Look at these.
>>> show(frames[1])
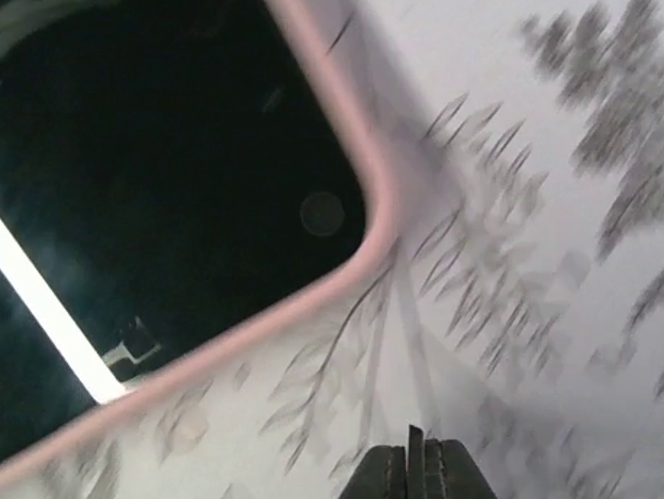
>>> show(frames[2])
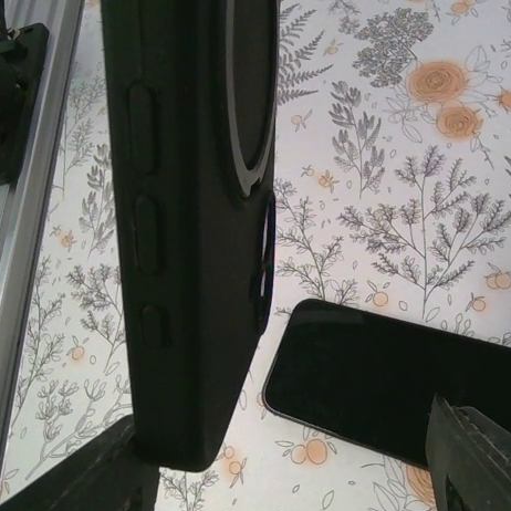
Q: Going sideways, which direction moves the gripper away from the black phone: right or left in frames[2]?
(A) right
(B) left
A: B
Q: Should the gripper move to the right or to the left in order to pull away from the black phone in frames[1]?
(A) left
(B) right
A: B
